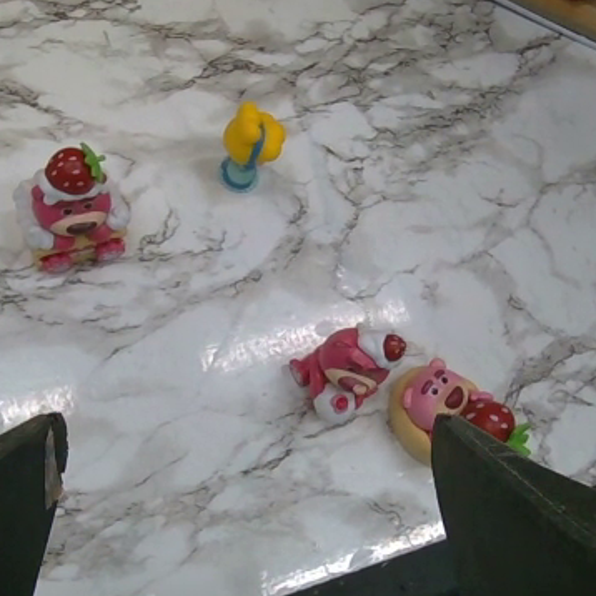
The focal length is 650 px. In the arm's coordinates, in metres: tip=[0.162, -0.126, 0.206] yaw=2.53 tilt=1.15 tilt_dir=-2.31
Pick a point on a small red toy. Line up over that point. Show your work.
Small red toy: at (353, 362)
Spot straight below the gripper: (155, 480)
Error right in the picture ≈ 0.089 m
Error up in the picture ≈ 0.056 m
Picture right, in the arm's axes = (cos(yaw), sin(yaw)) = (cos(2.53), sin(2.53)) = (-0.819, 0.574)
Picture up, in the arm's axes = (-sin(yaw), cos(yaw)) = (-0.574, -0.819)
Move = error right · picture right + error up · picture up = 0.089 · (-0.819, 0.574) + 0.056 · (-0.574, -0.819) = (-0.105, 0.005) m
New position = tip + move = (0.162, -0.126) + (-0.105, 0.005) = (0.057, -0.121) m
Distance to move = √((-0.105)² + 0.005²) = 0.105 m
Lined up before the move (within 0.02 m)? 0.105 ≥ 0.02, so no
